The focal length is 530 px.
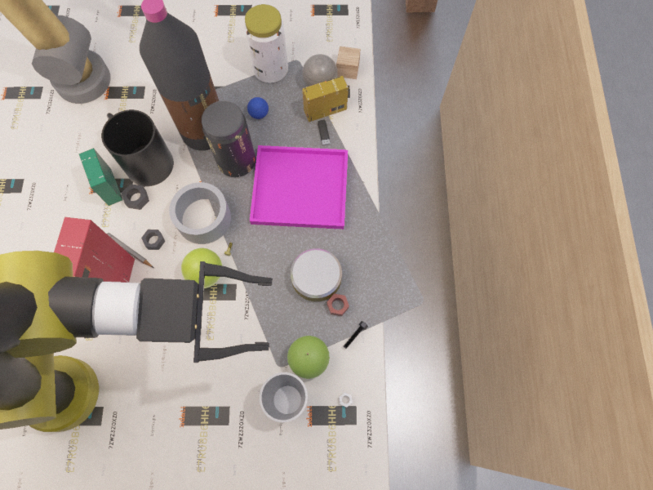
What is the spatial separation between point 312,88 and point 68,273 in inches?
21.34

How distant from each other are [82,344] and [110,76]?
0.520 m

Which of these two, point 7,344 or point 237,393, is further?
point 237,393

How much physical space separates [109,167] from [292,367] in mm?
498

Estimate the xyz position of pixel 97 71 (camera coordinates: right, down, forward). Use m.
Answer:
(-0.433, -0.328, 1.002)

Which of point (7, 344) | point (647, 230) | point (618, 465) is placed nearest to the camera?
point (7, 344)

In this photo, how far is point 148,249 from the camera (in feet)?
3.014

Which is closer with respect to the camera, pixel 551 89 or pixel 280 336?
pixel 280 336

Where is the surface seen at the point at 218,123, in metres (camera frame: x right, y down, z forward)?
(-0.171, -0.191, 0.837)

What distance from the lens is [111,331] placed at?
57.1 centimetres

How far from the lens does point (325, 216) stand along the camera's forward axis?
36.87 inches

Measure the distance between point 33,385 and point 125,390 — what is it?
7.57 inches

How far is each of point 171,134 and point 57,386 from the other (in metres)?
0.484

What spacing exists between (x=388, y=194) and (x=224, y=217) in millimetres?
1166

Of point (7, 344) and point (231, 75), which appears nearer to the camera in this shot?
point (7, 344)

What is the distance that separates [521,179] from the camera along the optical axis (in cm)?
122.2

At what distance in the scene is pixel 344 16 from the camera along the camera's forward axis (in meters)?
1.087

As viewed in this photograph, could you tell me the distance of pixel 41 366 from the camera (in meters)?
0.711

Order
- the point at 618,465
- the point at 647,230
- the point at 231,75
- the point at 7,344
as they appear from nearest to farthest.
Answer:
the point at 7,344 → the point at 618,465 → the point at 231,75 → the point at 647,230

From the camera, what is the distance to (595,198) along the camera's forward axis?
0.884 metres

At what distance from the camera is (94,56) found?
1.013 metres

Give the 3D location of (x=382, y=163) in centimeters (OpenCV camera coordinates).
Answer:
(21.3, -30.9, 201.8)

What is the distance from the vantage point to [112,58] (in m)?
1.054
